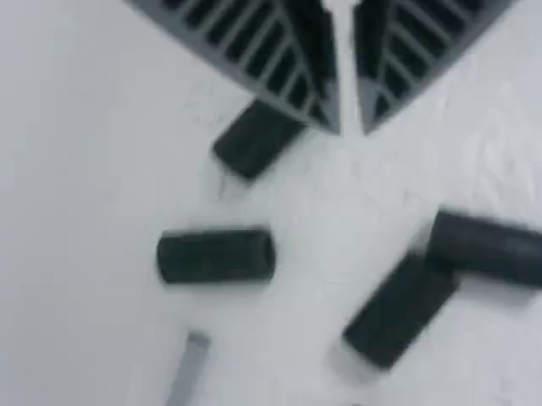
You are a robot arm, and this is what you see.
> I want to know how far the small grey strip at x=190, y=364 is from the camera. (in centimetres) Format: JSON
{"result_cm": 23.7}
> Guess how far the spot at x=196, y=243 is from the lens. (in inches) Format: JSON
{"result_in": 8.5}
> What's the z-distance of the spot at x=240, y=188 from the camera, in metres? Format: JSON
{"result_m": 0.245}
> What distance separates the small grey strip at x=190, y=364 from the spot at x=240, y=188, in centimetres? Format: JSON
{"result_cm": 11.3}
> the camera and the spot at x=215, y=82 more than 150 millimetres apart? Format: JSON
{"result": true}
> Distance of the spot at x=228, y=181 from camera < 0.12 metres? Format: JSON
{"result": false}
